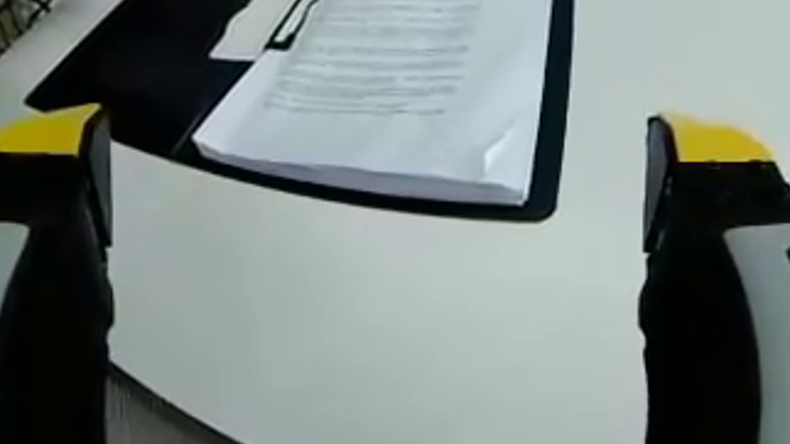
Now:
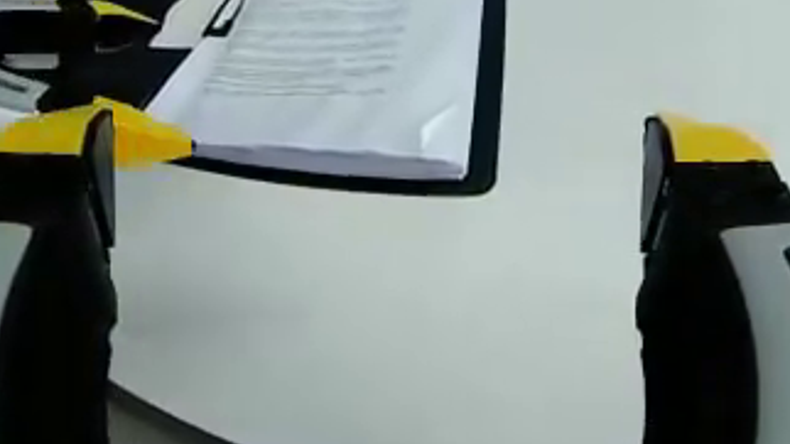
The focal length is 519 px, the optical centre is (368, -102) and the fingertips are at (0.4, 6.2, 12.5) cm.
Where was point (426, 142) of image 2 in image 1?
[488, 165]
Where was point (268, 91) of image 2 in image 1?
[330, 109]
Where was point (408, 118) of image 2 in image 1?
[470, 141]
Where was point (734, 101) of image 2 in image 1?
[780, 120]
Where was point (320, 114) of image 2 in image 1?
[381, 133]
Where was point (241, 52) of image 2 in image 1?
[303, 67]
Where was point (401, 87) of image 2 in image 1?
[463, 108]
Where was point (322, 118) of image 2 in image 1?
[384, 138]
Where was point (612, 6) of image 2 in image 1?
[678, 27]
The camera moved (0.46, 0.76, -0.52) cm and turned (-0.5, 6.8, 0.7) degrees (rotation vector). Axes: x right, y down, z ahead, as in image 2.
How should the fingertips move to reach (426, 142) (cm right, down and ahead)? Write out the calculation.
In image 1: (488, 165)
Lens distortion: too large to triangulate
Depth by eye: about 24.8 cm
Right of the camera: about 3.0 cm
Down from the camera: about 12.7 cm
From the fingertips = (right, down, depth) - fingertips = (3.0, 12.7, 24.8) - (0.4, 6.2, 12.5) = (2.6, 6.5, 12.3) cm
Between the fingers? no
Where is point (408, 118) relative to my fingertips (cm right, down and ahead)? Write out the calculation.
In image 1: (470, 141)
Lens distortion: too large to triangulate
Depth by eye: about 26.6 cm
Right of the camera: about 2.2 cm
Down from the camera: about 12.1 cm
From the fingertips = (right, down, depth) - fingertips = (2.2, 12.1, 26.6) - (0.4, 6.2, 12.5) = (1.8, 5.9, 14.1) cm
Between the fingers? no
